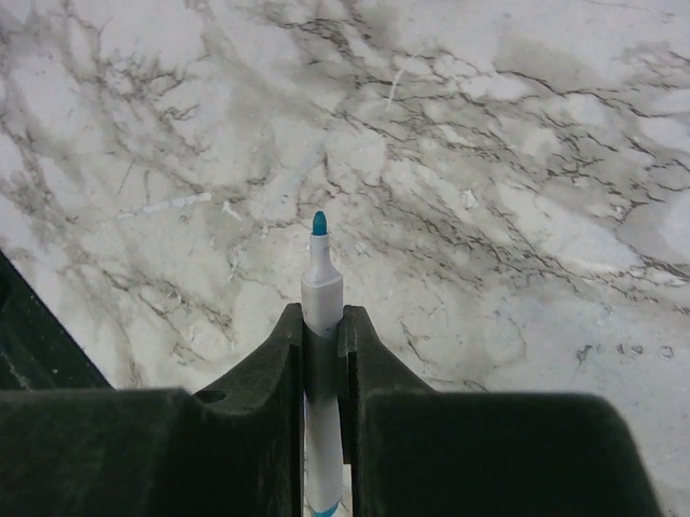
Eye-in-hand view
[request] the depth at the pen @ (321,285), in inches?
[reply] about 5.3 inches
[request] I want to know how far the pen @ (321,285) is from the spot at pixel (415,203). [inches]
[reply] about 5.0 inches
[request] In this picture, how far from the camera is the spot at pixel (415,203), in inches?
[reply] about 9.7 inches
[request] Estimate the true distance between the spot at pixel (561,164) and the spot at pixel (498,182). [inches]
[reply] about 1.2 inches
